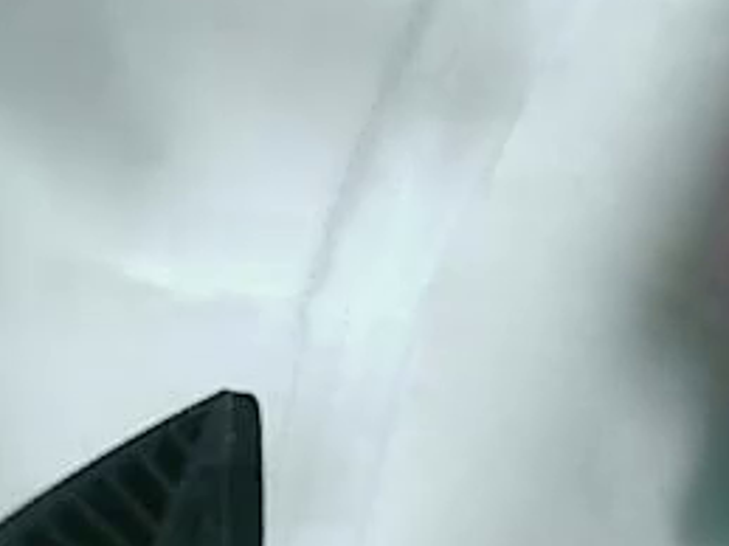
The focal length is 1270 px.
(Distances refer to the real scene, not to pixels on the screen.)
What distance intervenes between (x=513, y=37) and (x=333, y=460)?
68 mm

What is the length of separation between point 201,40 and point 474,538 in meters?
0.09

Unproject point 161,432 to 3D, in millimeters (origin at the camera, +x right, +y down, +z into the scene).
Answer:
(-20, 15, 123)

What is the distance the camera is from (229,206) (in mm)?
183

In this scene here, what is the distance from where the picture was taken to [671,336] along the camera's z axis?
193 mm

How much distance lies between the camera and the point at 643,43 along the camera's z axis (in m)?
0.19

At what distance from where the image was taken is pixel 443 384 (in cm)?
19.1

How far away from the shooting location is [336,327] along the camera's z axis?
0.19 meters

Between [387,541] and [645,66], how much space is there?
81 mm

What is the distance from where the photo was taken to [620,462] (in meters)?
0.20

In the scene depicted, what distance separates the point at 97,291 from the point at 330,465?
43mm

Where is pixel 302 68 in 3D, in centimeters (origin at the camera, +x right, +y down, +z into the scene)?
(-0.9, -2.9, 18.2)

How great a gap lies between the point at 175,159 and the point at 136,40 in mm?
18

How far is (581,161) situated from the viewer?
18.8 cm

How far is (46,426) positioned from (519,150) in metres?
0.08

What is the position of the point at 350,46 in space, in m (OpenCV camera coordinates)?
(-0.002, -0.033, 0.182)

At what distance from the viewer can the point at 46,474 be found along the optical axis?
186 millimetres

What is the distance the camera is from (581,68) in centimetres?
18.6
